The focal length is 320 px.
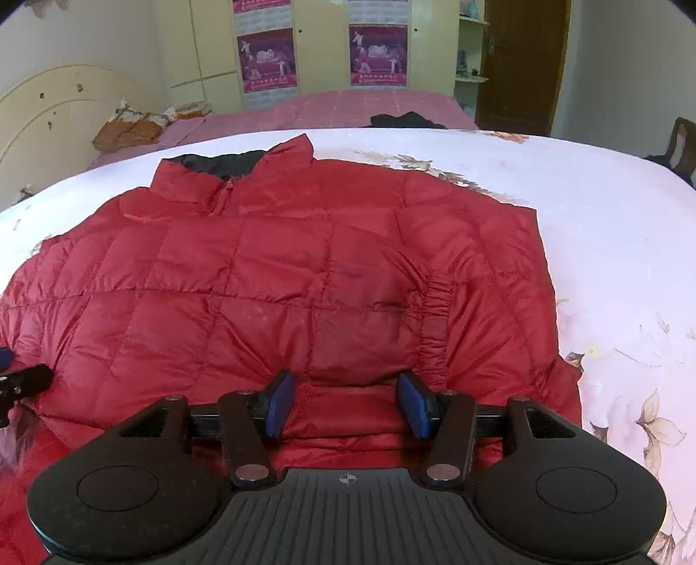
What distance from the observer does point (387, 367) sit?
0.496 ft

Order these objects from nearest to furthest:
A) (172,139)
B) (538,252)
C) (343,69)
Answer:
(538,252)
(172,139)
(343,69)

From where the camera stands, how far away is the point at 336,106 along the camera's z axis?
4.280ft

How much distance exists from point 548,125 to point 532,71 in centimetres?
56.8

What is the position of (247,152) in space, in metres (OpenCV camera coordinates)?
(-0.122, -0.173, 0.337)

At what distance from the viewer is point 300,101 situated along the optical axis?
1.37 metres

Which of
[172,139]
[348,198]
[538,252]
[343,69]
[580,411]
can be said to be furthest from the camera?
[343,69]

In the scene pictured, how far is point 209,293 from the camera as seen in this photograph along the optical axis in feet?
0.55

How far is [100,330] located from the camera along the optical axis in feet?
0.49

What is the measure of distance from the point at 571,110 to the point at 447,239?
3.07m

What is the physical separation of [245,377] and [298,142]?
261 mm

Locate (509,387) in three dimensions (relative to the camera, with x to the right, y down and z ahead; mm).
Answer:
(77, 43, 142)

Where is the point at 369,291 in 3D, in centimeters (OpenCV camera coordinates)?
(0.9, -0.5, 16.9)

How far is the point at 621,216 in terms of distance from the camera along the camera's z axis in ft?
0.92

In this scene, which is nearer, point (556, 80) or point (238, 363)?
point (238, 363)

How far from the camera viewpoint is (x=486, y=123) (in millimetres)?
2321

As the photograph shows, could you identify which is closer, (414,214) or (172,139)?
(414,214)

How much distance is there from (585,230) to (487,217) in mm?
130

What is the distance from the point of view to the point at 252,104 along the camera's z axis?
6.169ft

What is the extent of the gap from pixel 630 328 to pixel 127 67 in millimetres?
2275

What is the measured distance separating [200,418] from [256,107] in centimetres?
236.1

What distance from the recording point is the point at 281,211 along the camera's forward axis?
9.43 inches

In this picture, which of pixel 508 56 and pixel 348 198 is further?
pixel 508 56
